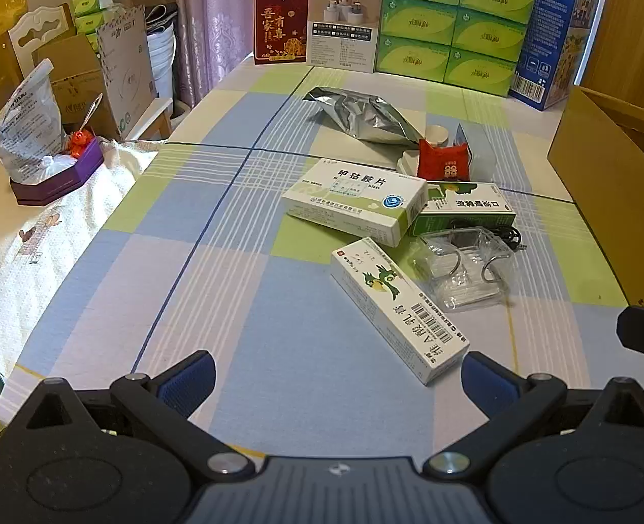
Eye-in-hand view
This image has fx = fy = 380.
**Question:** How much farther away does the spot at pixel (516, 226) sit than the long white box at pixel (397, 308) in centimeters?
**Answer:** 11.2 centimeters

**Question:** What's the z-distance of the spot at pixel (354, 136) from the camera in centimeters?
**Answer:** 48.7 centimeters

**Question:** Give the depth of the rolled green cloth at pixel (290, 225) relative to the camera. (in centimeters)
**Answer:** I can't find the rolled green cloth in this picture.

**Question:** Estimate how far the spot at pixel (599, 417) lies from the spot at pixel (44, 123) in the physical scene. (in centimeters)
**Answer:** 123.9 centimeters

